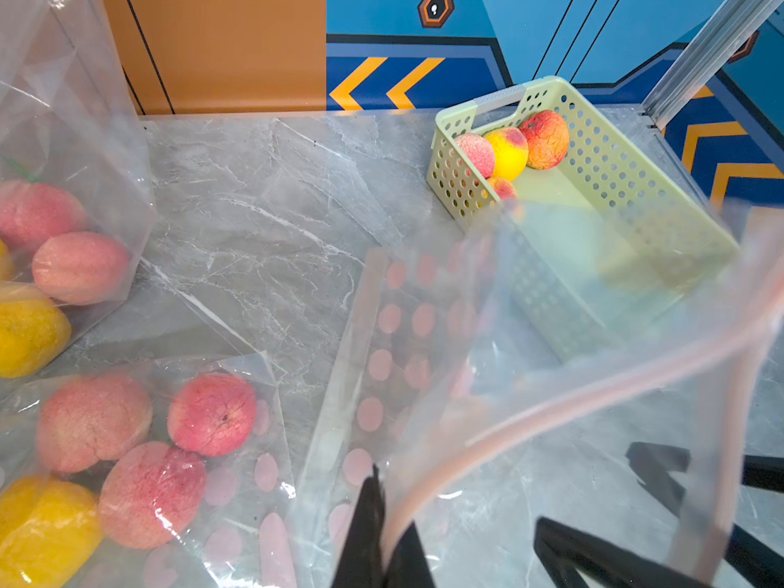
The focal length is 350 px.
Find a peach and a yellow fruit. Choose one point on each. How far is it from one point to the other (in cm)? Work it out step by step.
Peach: pixel (212, 411), depth ≈ 25.7 cm
Yellow fruit: pixel (37, 535), depth ≈ 21.3 cm
Offset across the image ≈ 10.2 cm
Depth offset = 25.7 - 21.3 = 4.4 cm
Distance = sqrt(offset across the image^2 + depth offset^2) = sqrt(10.2^2 + 4.4^2) = 11.1 cm
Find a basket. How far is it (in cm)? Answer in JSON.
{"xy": [670, 245], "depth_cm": 41.2}
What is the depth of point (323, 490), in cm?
29.3
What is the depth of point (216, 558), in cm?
26.4
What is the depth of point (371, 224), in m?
0.413
